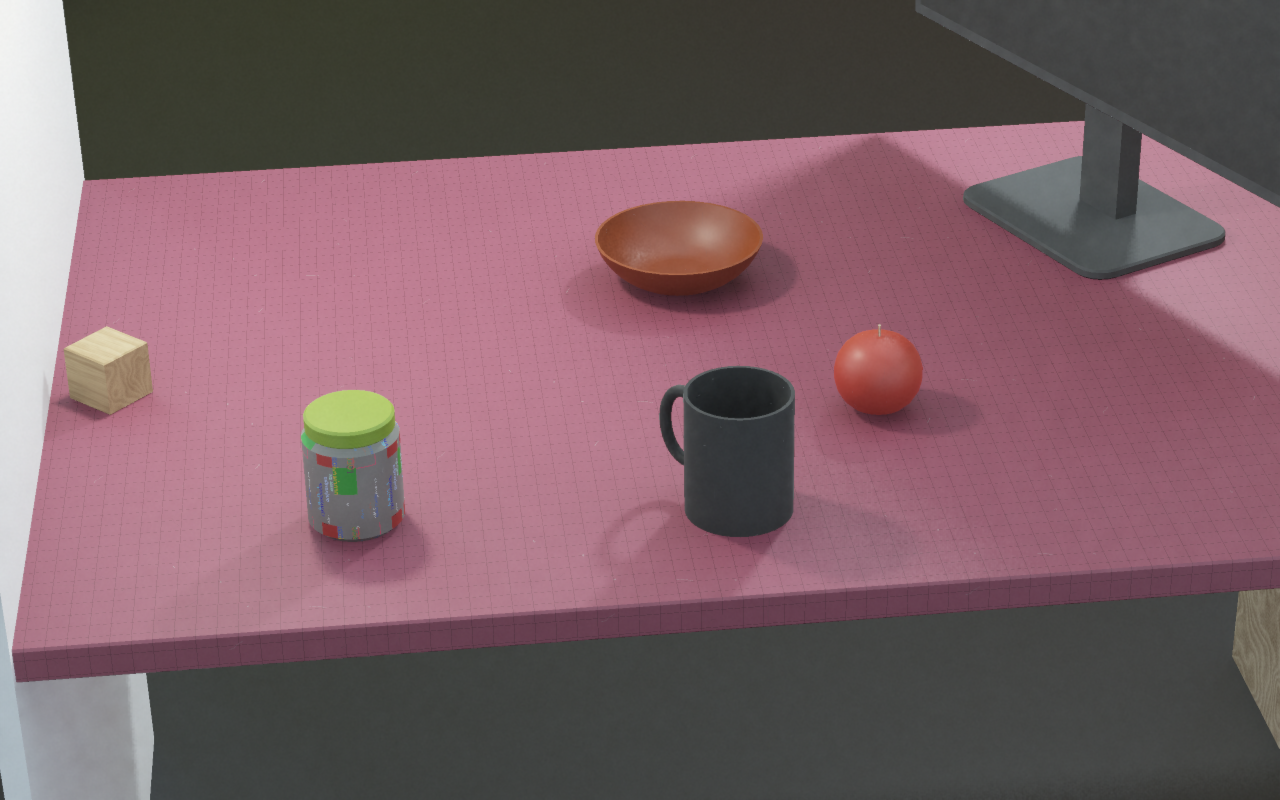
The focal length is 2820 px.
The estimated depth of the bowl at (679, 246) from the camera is 2.65 m.
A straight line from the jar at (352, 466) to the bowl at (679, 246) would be 0.57 m long.
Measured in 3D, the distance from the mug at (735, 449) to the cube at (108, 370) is 0.57 m.
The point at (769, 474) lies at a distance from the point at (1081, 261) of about 0.54 m.
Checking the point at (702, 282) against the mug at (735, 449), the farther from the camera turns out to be the point at (702, 282).
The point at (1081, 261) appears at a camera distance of 2.61 m.
